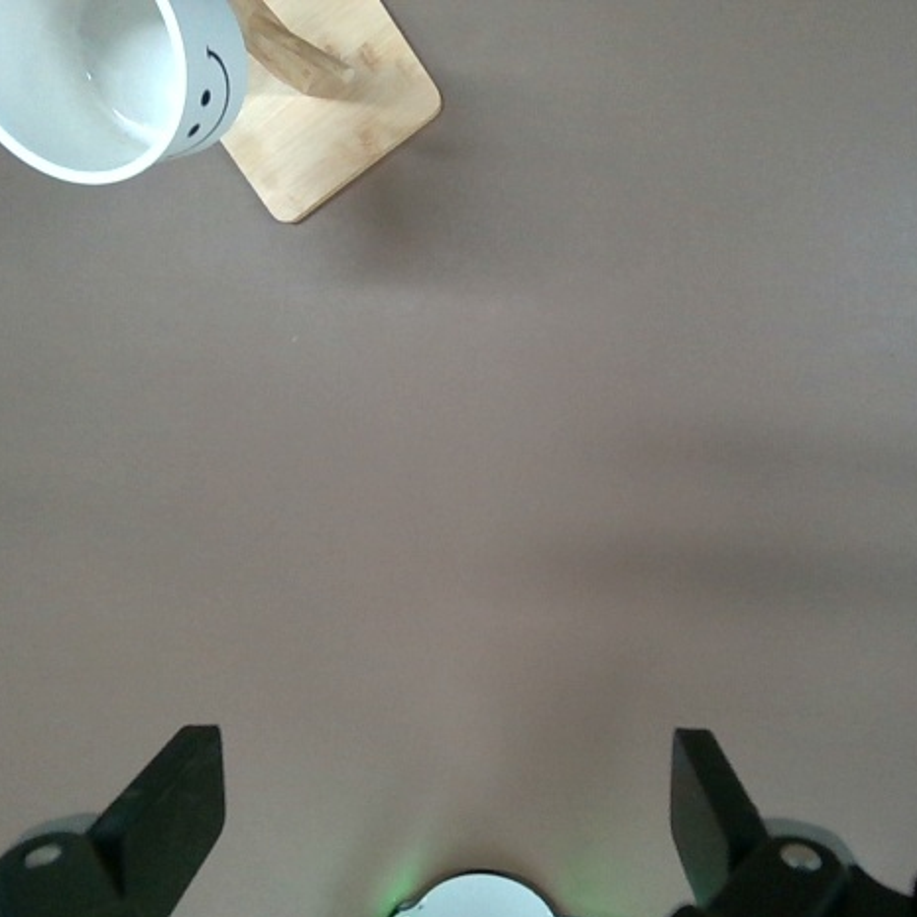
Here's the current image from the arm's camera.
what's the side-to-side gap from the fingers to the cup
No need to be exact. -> left 7 in
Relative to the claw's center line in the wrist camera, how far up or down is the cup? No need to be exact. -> up 9 in
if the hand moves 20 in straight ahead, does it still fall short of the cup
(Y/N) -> N
